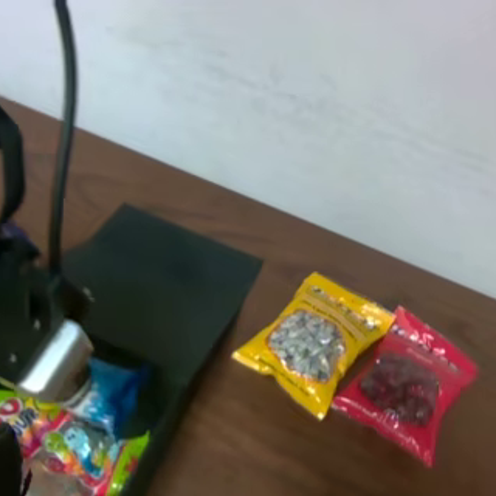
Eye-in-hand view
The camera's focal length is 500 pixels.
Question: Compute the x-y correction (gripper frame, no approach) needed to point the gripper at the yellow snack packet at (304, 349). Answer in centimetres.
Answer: right by 4.7, down by 21.8

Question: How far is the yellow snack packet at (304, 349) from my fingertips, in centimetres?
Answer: 44.0

